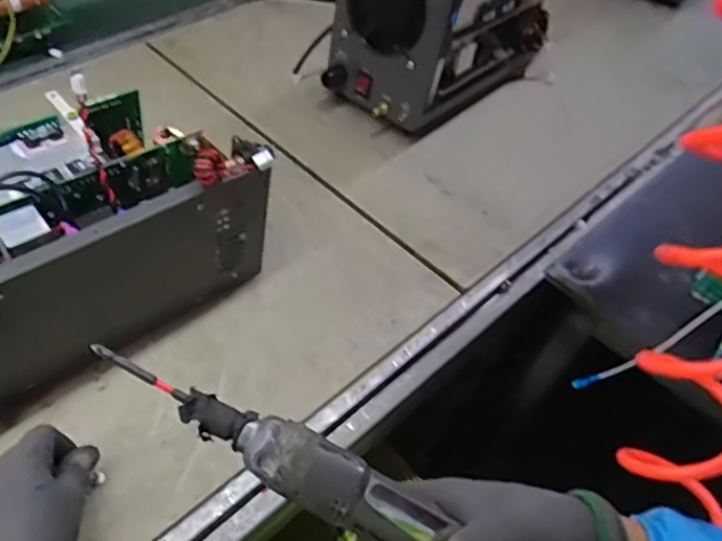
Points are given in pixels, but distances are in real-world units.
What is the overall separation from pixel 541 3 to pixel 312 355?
64.3cm

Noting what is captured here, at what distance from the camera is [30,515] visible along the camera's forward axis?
37.4cm

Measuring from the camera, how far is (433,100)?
82.3 centimetres

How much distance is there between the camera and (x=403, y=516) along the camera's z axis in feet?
1.17

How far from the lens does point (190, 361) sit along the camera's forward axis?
0.56 meters

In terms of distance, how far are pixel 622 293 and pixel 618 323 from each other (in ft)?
0.10

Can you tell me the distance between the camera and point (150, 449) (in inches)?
19.61

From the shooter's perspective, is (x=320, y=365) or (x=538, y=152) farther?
(x=538, y=152)

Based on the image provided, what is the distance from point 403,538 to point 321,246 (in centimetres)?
38.0

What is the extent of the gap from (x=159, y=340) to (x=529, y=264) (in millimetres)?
409

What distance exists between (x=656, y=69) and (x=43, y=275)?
894mm

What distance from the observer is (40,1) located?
0.75 metres

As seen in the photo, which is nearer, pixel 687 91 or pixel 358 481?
pixel 358 481

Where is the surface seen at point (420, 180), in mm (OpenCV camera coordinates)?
(67, -109, 768)

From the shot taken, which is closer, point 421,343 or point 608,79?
point 421,343

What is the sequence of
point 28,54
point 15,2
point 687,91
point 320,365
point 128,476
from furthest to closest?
point 687,91 → point 28,54 → point 15,2 → point 320,365 → point 128,476

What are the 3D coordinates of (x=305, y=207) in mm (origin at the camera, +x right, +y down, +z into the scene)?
(-69, -74, 725)

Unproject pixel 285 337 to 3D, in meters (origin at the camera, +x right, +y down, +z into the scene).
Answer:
(-0.076, 0.065, 0.597)

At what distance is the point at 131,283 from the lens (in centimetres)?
58.8

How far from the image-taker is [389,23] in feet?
2.48

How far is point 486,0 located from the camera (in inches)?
31.60

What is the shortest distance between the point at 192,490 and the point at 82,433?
4.13 inches

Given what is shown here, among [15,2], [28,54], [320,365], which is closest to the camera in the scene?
[320,365]
